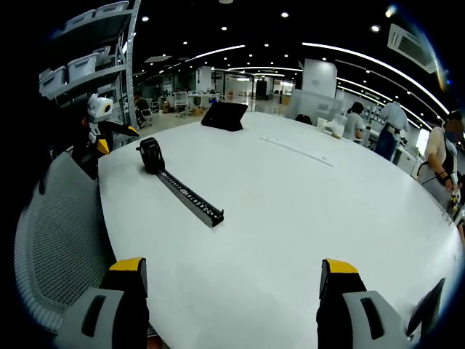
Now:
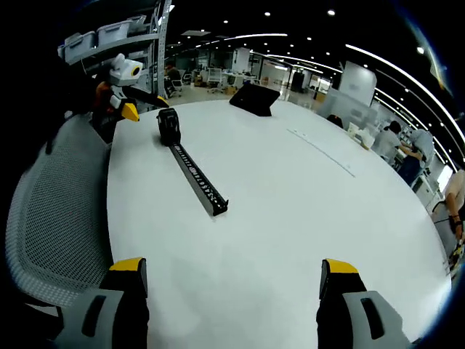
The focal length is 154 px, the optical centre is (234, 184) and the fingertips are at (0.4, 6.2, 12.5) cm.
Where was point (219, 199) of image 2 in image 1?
[214, 211]
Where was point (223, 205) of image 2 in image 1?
[219, 215]
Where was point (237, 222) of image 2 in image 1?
[234, 230]
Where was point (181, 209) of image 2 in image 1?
[178, 227]
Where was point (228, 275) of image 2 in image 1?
[231, 281]
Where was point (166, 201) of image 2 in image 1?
[165, 223]
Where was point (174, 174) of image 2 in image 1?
[165, 197]
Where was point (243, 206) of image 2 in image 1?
[237, 214]
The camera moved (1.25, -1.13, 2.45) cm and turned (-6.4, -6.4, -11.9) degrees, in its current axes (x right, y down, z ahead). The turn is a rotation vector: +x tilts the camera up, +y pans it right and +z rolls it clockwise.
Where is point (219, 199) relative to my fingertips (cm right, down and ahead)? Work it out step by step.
Match in image 1: (214, 211)
Lens distortion: small
Corrected for the turn = (214, 211) rotated by (6.4, 6.4, 11.9) degrees = (228, 191)
Disparity in x = 228 - 219 = 9 px, too small to triangulate
Depth by eye: about 22.9 cm
Right of the camera = (x - centre x) * depth / focal length = (219 - 234) * 22.9 / 154 = -2.2 cm
Down from the camera = (y - centre y) * depth / focal length = (199 - 184) * 22.9 / 154 = 2.2 cm
Offset = (right, down, depth) - fingertips = (-2.2, 2.2, 22.9) - (0.4, 6.2, 12.5) = (-2.6, -4.0, 10.4) cm
If I closed now, would that point be between the fingertips? no
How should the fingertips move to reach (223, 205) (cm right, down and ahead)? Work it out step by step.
Match in image 1: (219, 215)
Lens distortion: too large to triangulate
Depth by eye: about 22.2 cm
Right of the camera = (x - centre x) * depth / focal length = (223 - 234) * 22.2 / 154 = -1.6 cm
Down from the camera = (y - centre y) * depth / focal length = (205 - 184) * 22.2 / 154 = 3.0 cm
Offset = (right, down, depth) - fingertips = (-1.6, 3.0, 22.2) - (0.4, 6.2, 12.5) = (-2.0, -3.2, 9.7) cm
If I closed now, would that point be between the fingertips? no
